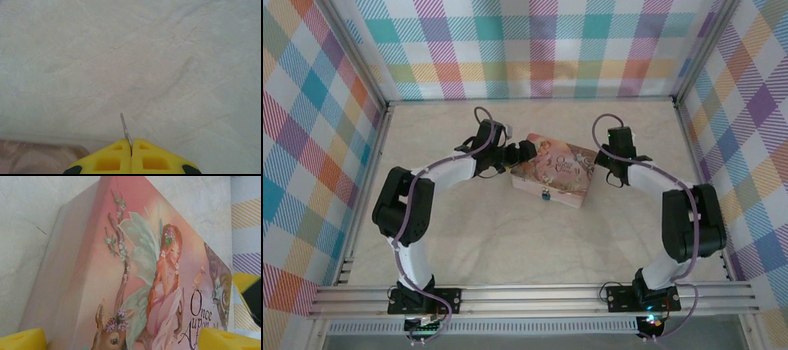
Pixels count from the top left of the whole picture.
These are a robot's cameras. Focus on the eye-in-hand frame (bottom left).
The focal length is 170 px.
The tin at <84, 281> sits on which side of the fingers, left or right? left
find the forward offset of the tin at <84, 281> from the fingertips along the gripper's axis approximately 0.007 m
